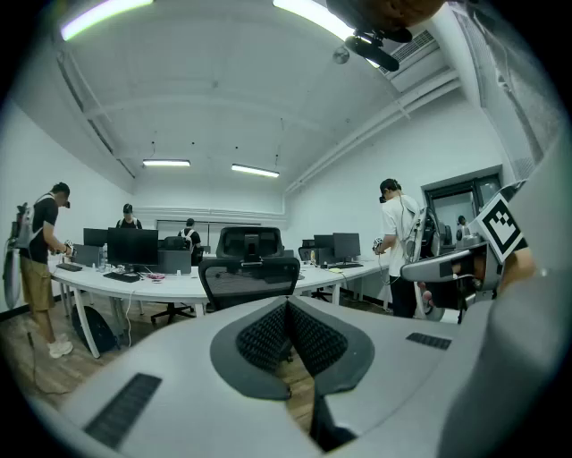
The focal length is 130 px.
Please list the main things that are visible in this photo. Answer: People, desks, monitors, keyboards, chairs, ceiling lights and gripper jaws.
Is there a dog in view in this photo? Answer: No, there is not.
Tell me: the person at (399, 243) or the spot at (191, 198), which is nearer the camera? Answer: the person at (399, 243)
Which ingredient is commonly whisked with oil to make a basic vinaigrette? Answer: Vinegar.
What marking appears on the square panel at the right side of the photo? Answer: The panel bears a black-and-white blocky pattern resembling a fiducial marker.
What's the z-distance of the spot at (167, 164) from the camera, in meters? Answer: 2.38 m
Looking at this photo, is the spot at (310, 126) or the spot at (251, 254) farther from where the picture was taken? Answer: the spot at (310, 126)
